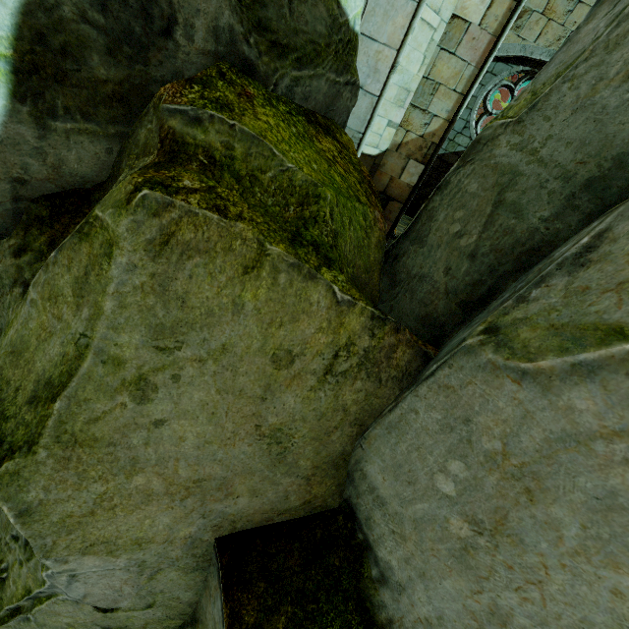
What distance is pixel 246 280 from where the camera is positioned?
1.40 metres

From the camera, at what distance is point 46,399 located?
1.37 meters

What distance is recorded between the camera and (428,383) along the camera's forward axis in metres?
1.34

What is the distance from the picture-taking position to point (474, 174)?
2078mm

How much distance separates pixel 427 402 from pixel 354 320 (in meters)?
0.50

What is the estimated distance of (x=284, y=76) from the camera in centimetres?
211

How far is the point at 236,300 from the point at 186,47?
1.54 meters

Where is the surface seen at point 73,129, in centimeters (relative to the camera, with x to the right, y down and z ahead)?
(-122, -94, 159)

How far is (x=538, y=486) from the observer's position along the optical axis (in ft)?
3.30

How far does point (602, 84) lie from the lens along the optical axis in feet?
5.00

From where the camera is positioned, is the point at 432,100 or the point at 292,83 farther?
the point at 432,100

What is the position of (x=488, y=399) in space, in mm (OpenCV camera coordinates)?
(625, 304, 1126)

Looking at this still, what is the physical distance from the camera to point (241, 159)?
165 centimetres

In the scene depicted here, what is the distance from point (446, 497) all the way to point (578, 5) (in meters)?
16.4

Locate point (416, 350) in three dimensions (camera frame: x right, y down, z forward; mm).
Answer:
(540, 190, 1670)

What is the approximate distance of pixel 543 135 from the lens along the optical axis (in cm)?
173

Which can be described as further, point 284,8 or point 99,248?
point 284,8

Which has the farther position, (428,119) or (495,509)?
(428,119)

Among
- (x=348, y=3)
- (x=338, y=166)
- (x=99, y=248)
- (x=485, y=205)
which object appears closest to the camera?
(x=99, y=248)

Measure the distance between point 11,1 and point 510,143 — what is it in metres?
2.55

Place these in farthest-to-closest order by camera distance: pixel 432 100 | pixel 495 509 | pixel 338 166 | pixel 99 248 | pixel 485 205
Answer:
pixel 432 100
pixel 338 166
pixel 485 205
pixel 99 248
pixel 495 509

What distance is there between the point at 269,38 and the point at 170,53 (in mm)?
632

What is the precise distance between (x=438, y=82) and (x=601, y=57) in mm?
4975
